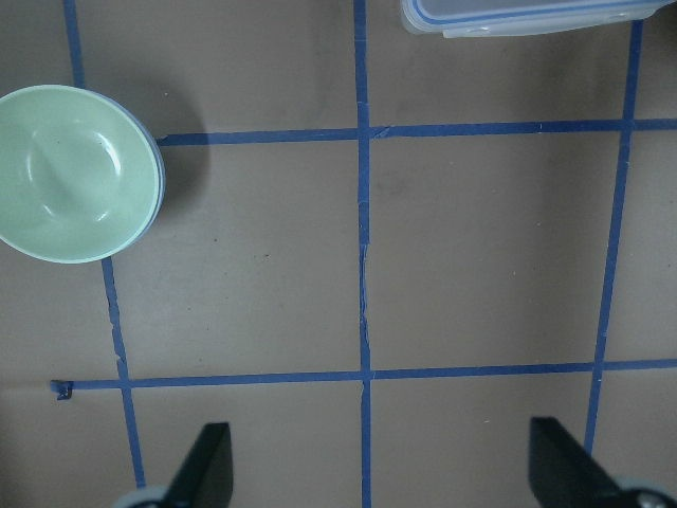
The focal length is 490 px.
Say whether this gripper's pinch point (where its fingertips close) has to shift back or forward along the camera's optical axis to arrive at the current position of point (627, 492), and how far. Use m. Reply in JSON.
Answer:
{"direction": "back", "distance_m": 0.056}

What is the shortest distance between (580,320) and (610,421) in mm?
127

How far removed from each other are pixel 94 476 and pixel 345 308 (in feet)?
1.095

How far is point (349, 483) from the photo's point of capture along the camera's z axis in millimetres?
538

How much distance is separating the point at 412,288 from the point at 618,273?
202mm

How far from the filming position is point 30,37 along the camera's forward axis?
16.57 inches

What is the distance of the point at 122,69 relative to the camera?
1.406ft

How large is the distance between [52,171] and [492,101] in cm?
39.1

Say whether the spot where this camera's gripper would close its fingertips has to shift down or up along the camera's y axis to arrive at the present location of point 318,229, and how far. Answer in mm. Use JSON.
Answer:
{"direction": "up", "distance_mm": 81}

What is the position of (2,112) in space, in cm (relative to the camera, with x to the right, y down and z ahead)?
(-25.4, -10.6, 36.7)

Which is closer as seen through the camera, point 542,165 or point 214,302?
point 542,165

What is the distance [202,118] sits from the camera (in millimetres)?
438

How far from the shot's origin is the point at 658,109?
1.442ft

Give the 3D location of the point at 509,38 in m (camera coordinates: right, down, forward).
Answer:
(0.145, -0.185, 0.423)

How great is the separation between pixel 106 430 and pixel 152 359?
3.92 inches

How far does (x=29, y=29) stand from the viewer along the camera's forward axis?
0.419m

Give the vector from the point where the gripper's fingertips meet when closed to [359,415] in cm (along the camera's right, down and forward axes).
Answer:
(0.8, 11.2, 35.6)

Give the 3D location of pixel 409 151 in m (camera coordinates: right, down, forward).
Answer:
(0.063, -0.093, 0.446)

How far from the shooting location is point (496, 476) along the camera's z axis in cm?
53.9

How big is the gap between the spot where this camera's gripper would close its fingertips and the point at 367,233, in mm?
315

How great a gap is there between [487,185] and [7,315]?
0.481m

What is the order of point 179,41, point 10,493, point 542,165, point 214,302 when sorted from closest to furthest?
point 179,41 → point 542,165 → point 214,302 → point 10,493

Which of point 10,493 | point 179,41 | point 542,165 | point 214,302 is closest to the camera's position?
point 179,41

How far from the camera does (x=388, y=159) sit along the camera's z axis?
0.448 metres

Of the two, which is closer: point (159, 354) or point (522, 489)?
point (159, 354)

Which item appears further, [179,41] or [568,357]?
[568,357]

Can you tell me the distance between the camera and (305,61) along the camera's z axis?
42.6cm
